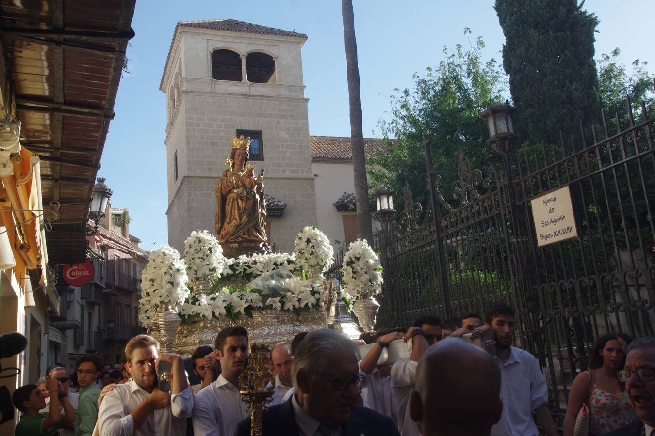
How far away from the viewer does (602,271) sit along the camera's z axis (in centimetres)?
1186

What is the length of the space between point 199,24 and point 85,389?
26.8 m

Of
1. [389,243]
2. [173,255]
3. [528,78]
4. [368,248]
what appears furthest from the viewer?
[528,78]

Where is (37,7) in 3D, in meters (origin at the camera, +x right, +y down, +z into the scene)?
(-1.90, -1.38, 4.19)

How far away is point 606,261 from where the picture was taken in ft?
17.6

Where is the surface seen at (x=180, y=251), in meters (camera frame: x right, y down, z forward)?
(-6.36, 1.46, 27.73)

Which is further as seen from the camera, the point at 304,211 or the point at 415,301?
the point at 304,211

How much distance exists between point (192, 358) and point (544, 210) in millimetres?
3510

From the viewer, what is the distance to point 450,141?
2184 centimetres

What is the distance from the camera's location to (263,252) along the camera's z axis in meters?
10.6

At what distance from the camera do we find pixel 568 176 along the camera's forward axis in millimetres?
5770

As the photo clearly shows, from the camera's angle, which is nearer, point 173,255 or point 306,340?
point 306,340

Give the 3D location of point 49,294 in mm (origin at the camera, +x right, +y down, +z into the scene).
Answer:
(-5935, 1630, 13641)

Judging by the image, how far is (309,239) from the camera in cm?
812

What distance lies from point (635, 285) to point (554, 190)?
129cm

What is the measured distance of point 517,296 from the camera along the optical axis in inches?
254

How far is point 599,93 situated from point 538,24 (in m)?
2.78

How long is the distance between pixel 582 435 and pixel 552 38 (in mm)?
16993

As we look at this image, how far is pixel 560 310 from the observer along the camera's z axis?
5.84 metres

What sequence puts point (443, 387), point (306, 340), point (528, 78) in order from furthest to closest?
point (528, 78) > point (306, 340) > point (443, 387)

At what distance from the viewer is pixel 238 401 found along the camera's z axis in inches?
149

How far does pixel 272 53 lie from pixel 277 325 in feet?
84.8

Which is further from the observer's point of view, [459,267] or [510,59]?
[510,59]
